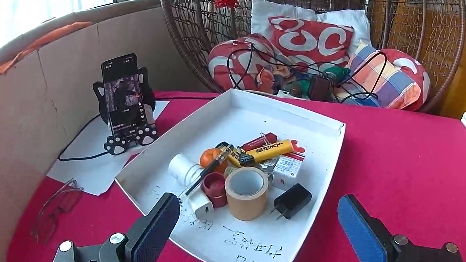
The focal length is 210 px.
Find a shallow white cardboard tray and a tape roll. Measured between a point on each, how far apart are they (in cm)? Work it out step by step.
Shallow white cardboard tray: at (258, 250), depth ≈ 21.4 cm
Tape roll: at (247, 185), depth ≈ 24.5 cm
Gap across the image ≈ 7.3 cm
Depth gap = 24.5 - 21.4 = 3.1 cm
Straight-line distance = √(gap across the image² + depth gap²) = √(7.3² + 3.1²) = 7.9 cm
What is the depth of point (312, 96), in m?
0.501
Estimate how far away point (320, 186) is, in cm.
28.8
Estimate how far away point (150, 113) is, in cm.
36.4
